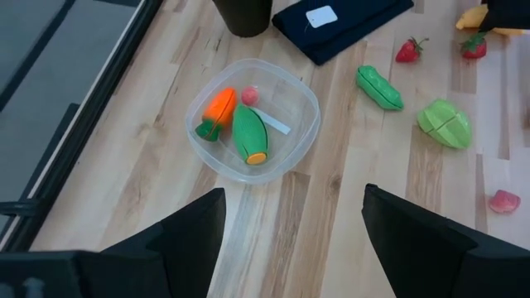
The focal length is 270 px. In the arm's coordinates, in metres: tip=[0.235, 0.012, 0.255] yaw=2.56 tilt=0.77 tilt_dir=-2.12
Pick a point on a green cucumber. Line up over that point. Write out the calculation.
Green cucumber: at (379, 88)
Spot straight below the gripper: (282, 249)
Error right in the picture ~ 0.150 m
Error up in the picture ~ 0.225 m
Picture right, in the arm's axes = (cos(yaw), sin(yaw)) = (cos(2.56), sin(2.56)) = (-0.836, 0.549)
Picture up, in the arm's axes = (-sin(yaw), cos(yaw)) = (-0.549, -0.836)
Move = error right * picture right + error up * picture up = 0.150 * (-0.836, 0.549) + 0.225 * (-0.549, -0.836) = (-0.249, -0.106) m
Target = tip + move = (0.235, 0.012) + (-0.249, -0.106) = (-0.014, -0.094) m
Length of the move = sqrt((-0.249)**2 + (-0.106)**2) = 0.271 m
Lined up before the move (within 0.02 m)? 0.271 >= 0.02, so no
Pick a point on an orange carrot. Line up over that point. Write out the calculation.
Orange carrot: at (217, 109)
Spot straight below the gripper: (282, 249)
Error right in the picture ~ -0.091 m
Error up in the picture ~ 0.188 m
Picture right, in the arm's axes = (cos(yaw), sin(yaw)) = (cos(2.56), sin(2.56)) = (-0.836, 0.549)
Picture up, in the arm's axes = (-sin(yaw), cos(yaw)) = (-0.549, -0.836)
Move = error right * picture right + error up * picture up = -0.091 * (-0.836, 0.549) + 0.188 * (-0.549, -0.836) = (-0.027, -0.207) m
Target = tip + move = (0.235, 0.012) + (-0.027, -0.207) = (0.208, -0.195) m
Length of the move = sqrt((-0.027)**2 + (-0.207)**2) = 0.209 m
Lined up before the move (within 0.02 m)? 0.209 >= 0.02, so no
